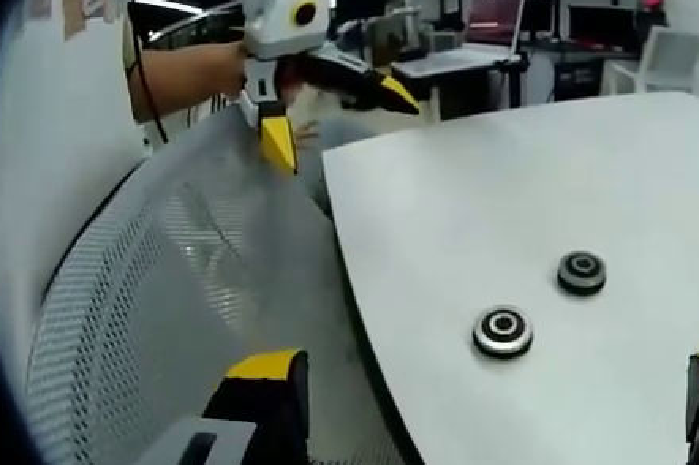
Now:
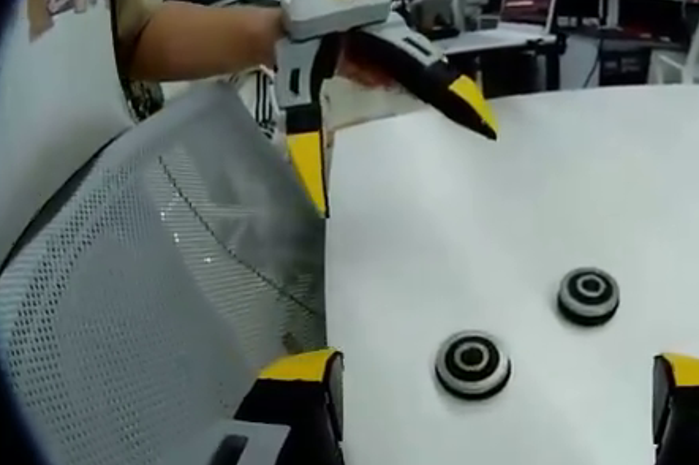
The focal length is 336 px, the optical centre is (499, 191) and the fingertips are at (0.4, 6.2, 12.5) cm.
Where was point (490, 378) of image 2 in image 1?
[520, 339]
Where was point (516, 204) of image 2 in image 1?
[504, 205]
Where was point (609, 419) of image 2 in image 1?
[615, 364]
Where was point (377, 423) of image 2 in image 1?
[426, 389]
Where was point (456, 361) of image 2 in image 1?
[491, 327]
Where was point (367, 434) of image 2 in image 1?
[415, 397]
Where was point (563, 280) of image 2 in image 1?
[561, 261]
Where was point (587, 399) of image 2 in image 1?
[594, 350]
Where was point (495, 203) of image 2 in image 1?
[486, 205]
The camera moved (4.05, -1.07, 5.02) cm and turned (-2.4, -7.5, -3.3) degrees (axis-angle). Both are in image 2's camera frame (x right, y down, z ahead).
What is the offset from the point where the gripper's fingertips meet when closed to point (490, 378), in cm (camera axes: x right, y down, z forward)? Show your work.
Match in image 1: (520, 339)
Lens distortion: noticeable, but triangulation still works here
With the camera's turn undone = (520, 339) rotated by (2.4, 7.5, 3.3) degrees = (556, 327)
Shift in x = 556 - 490 = 66 px
Pixels from centre = 556 - 499 = 57 px
Depth = (focal length * move right - pixels from centre * move ahead) / shift = (336 * 4.05 - 57 * 5.02) / 66 = (1360.8 - 286.14) / 66 = 1074.66 / 66 = 16.3 cm
Right of the camera ≈ -0.5 cm
Down from the camera ≈ 10.2 cm
From the fingertips = (right, down, depth) - fingertips = (-0.5, 10.2, 16.3) - (0.4, 6.2, 12.5) = (-0.9, 4.0, 3.8) cm
If I closed now, would that point be between the fingertips? no
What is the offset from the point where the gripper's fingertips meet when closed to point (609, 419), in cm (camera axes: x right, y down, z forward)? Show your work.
Match in image 1: (615, 364)
Lens distortion: too large to triangulate
Estimated depth ≈ 15.1 cm
Right of the camera ≈ 6.2 cm
Down from the camera ≈ 13.0 cm
From the fingertips = (right, down, depth) - fingertips = (6.2, 13.0, 15.1) - (0.4, 6.2, 12.5) = (5.8, 6.8, 2.6) cm
If I closed now, would that point be between the fingertips? no
